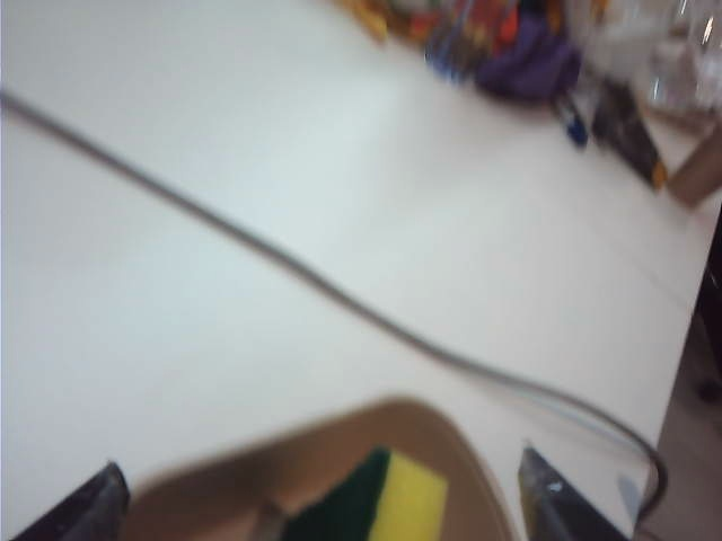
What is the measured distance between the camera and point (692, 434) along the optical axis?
4.498 feet

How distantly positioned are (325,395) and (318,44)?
386 millimetres

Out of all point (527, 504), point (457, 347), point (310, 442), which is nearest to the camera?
point (527, 504)

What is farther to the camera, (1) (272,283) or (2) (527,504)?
(1) (272,283)

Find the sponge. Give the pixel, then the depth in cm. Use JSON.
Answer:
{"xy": [389, 500], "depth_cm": 17.4}

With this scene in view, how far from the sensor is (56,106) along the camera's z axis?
1.109 feet

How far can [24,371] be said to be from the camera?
0.24m

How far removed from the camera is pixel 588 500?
34.1cm

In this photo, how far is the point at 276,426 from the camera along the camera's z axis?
281 mm

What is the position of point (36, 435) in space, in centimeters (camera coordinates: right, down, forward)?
(-15.0, 7.4, 23.1)

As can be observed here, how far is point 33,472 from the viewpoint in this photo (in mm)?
223

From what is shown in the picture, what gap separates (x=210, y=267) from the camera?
1.052 ft

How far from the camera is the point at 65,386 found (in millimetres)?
248

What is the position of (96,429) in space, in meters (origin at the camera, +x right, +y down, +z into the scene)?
(-0.129, 0.075, 0.243)

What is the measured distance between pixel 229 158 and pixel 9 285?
171mm

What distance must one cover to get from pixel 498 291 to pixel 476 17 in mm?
339

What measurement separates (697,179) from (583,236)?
0.27 meters

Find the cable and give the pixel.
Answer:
(340, 295)

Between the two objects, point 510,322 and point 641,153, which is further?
point 641,153

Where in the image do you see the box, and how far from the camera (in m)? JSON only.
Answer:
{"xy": [216, 496], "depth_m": 0.221}
